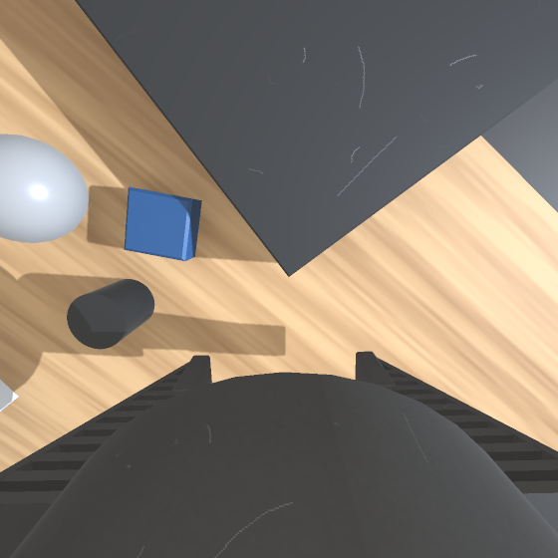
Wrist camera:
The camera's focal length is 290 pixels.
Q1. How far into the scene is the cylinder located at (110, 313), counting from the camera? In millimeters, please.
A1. About 116 millimeters.

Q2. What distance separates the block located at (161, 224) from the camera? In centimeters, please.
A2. 11.9 centimeters from the camera.

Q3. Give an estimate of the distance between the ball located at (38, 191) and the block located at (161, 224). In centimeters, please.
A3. That's roughly 4.0 centimeters.

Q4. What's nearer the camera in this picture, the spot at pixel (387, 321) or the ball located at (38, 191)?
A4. Pretty sure it's the ball located at (38, 191).

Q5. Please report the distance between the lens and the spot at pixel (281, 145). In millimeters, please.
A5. It's about 97 millimeters away.

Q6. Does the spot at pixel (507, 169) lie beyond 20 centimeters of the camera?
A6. no

